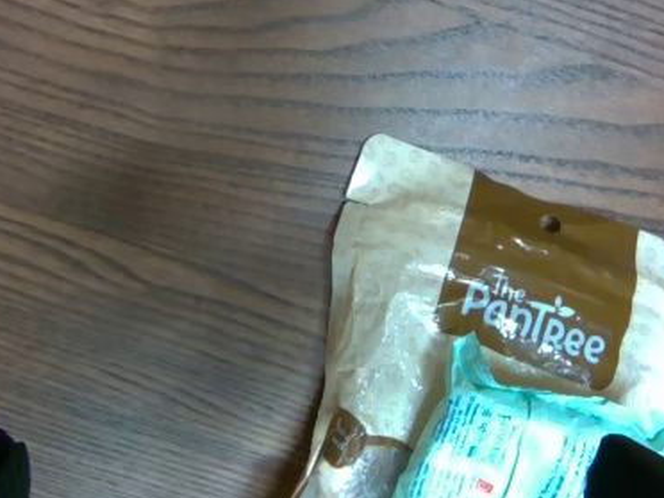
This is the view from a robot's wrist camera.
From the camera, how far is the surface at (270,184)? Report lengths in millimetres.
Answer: It's 227 millimetres away.
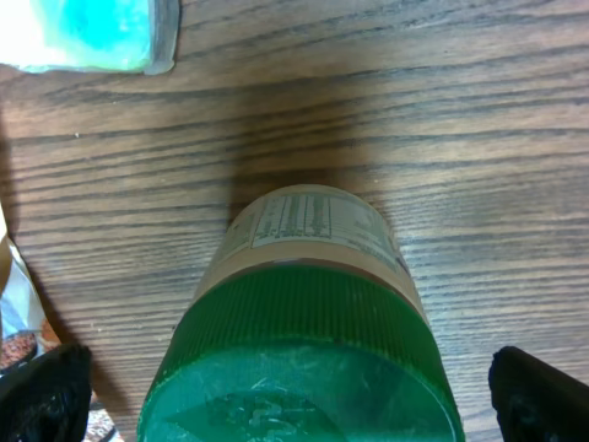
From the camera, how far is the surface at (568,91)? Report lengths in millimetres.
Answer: It's 126 millimetres away.
